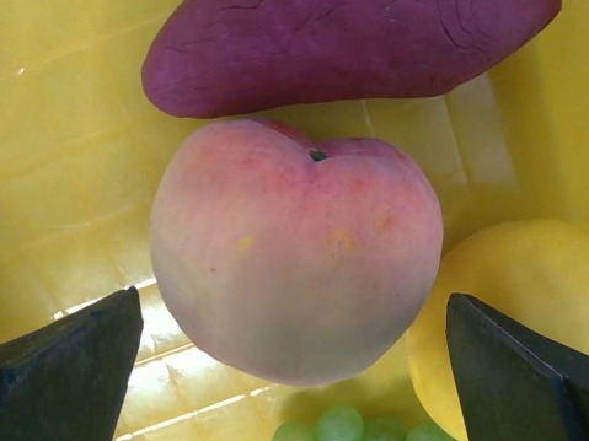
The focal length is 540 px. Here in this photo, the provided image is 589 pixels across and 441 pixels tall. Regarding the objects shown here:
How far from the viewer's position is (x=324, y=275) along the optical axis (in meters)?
0.120

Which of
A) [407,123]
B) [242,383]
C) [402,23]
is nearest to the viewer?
[402,23]

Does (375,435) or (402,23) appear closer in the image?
(402,23)

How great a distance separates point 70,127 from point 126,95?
22 millimetres

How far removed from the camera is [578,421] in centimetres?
7.3

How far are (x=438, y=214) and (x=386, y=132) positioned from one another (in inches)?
2.18

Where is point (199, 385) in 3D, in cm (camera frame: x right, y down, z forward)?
(-3.7, 6.4, 20.7)

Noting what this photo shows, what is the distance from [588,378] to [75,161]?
0.164 meters

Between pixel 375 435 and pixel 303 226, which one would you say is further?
pixel 375 435

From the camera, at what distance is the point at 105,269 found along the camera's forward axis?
7.63 inches

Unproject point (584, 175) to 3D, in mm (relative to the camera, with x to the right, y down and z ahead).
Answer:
(95, -15, 171)

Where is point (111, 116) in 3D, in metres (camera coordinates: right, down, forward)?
(-0.061, -0.035, 0.180)

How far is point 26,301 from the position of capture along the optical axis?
0.642 feet

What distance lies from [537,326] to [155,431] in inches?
5.96

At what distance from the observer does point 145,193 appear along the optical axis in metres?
0.187

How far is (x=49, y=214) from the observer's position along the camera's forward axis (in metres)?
0.188

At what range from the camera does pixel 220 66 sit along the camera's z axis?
0.142m

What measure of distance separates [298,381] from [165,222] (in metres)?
0.052

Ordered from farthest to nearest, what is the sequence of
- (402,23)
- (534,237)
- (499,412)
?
(534,237) → (402,23) → (499,412)

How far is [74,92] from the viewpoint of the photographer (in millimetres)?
178

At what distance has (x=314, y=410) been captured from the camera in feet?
0.688

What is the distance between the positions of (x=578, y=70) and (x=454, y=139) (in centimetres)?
4.4

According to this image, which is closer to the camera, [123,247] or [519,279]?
[519,279]
